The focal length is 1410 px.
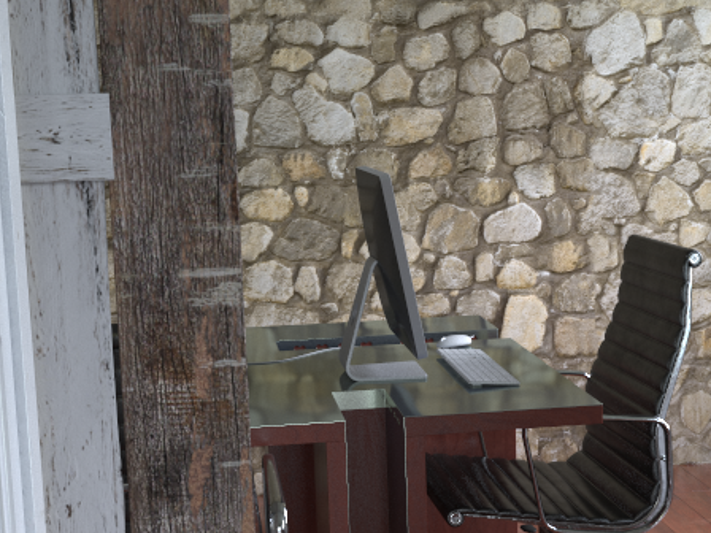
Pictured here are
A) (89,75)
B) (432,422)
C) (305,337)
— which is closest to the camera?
(89,75)

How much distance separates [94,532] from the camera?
6.70 feet

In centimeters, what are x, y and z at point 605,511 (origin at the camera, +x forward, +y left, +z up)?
(318, -57, -56)

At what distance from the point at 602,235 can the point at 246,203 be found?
128cm

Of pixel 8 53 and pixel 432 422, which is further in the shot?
pixel 432 422

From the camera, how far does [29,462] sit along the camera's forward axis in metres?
1.64

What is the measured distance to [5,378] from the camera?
1550 mm

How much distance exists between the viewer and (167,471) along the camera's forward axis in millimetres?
2037

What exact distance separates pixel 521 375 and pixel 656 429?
0.34 meters

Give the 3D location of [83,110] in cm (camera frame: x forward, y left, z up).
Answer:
(197, 37, 21)

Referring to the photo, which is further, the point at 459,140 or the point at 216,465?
the point at 459,140

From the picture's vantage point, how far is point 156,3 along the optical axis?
1965 mm

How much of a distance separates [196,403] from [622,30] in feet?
10.9

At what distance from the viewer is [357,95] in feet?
16.0

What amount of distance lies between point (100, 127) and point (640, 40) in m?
3.36

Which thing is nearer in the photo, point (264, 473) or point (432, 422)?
point (264, 473)

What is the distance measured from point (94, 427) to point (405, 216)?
3.00 m

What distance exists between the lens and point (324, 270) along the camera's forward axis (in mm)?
4937

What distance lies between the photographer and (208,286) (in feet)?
6.61

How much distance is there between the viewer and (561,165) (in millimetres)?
4993

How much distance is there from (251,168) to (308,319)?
561 millimetres

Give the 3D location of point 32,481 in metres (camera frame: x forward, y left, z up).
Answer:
(1.64, 0.37, -0.25)

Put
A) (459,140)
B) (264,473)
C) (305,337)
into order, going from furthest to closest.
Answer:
(459,140) > (305,337) > (264,473)
